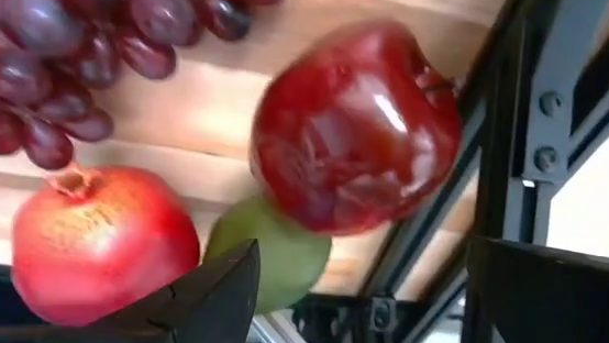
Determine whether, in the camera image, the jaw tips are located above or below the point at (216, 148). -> Below
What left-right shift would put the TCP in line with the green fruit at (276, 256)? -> Left by 3.8 centimetres
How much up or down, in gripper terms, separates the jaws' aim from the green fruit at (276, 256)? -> Down by 3.6 centimetres
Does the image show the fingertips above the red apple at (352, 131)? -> No
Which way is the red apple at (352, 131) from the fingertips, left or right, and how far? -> Left by 0.3 centimetres
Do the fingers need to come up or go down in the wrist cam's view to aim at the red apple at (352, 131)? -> Up
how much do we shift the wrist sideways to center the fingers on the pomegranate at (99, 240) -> Left by 11.0 centimetres
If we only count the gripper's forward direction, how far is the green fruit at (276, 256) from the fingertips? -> 5.7 centimetres
